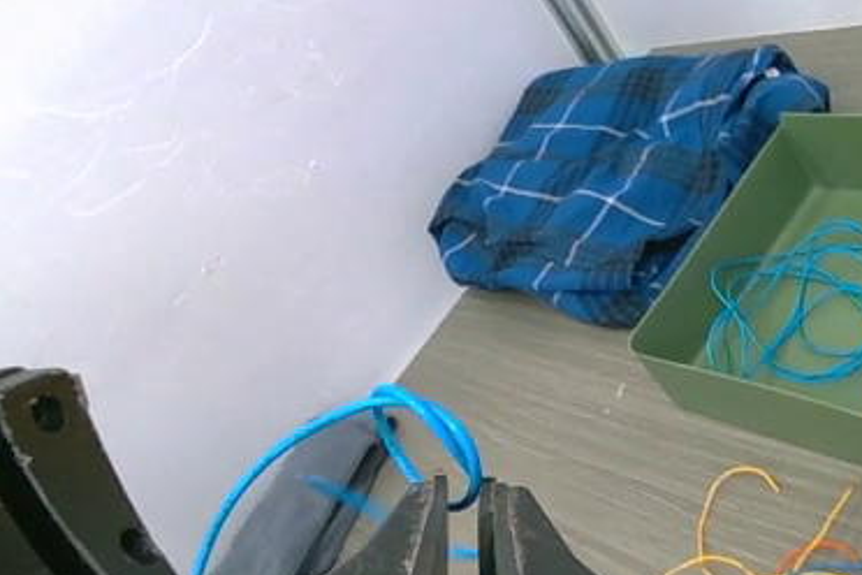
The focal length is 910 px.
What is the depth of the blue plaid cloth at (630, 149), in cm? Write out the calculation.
Actual size ~ 24.6 cm
Opposite edges: (507, 288), (713, 56)
Size in pixels = sqrt((713 - 507)**2 + (288 - 56)**2) = 310 px
Distance = focal length * actual size / size in pixels = 910 * 24.6 / 310 = 72.2 cm
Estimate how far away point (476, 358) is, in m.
0.755
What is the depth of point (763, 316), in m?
0.586
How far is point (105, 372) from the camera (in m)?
0.735
